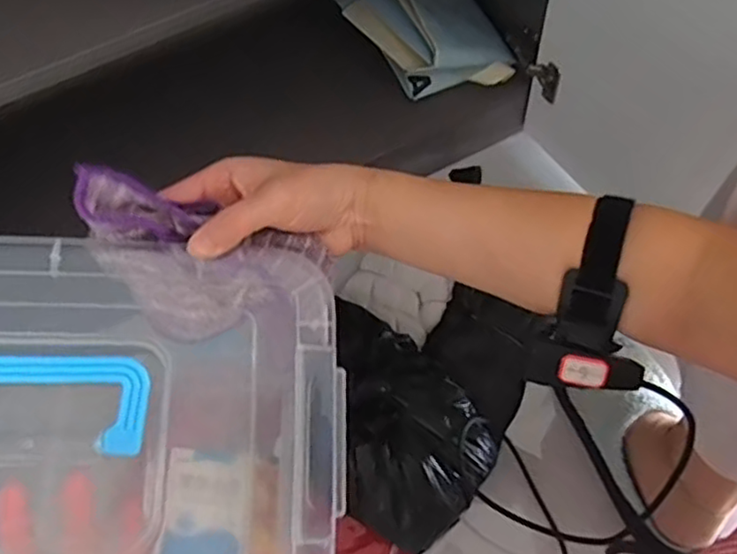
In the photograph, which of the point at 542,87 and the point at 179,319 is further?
the point at 542,87

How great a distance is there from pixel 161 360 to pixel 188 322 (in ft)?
0.092

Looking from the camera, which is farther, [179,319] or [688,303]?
[179,319]

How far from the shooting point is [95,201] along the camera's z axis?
368mm

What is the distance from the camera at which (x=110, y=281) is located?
0.386 metres

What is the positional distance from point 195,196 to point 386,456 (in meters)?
0.332

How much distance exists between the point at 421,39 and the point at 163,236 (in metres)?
0.476

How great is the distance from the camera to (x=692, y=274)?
333mm

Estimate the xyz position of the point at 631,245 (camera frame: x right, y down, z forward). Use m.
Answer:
(0.148, -0.018, 0.364)

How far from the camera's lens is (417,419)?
0.652 meters

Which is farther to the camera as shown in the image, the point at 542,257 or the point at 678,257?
the point at 542,257

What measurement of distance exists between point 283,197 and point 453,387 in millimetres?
374

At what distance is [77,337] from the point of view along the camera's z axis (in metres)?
0.378

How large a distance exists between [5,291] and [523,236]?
0.298 m

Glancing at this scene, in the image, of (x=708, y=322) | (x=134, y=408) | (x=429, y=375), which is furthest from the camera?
(x=429, y=375)

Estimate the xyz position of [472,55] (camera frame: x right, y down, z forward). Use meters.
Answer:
(0.126, -0.268, 0.773)

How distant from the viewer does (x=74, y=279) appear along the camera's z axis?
0.381 metres

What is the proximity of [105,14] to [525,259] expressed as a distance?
47.3 centimetres

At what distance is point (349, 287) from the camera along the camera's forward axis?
0.759 meters

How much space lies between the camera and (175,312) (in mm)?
385

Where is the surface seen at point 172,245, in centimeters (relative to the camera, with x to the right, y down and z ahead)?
(-11.8, -2.0, 39.8)

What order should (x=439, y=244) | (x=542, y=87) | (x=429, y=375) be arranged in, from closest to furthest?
(x=439, y=244) < (x=429, y=375) < (x=542, y=87)

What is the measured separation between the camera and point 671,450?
0.612m
